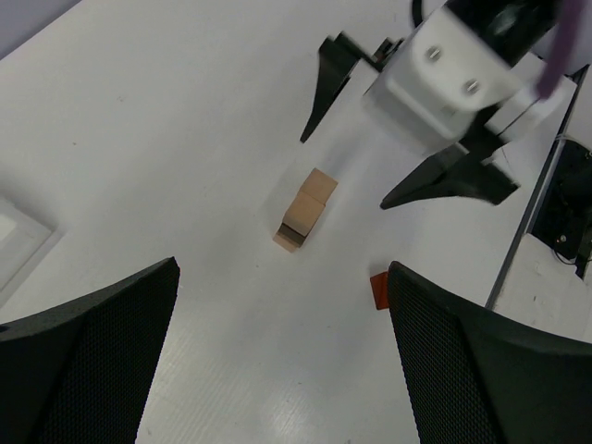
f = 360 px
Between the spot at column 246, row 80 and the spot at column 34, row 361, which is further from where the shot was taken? the spot at column 246, row 80
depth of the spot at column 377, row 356 17.2 inches
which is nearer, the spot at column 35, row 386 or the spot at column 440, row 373 the spot at column 35, row 386
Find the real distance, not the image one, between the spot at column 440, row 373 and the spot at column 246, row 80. 19.6 inches
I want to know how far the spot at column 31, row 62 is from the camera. 18.0 inches
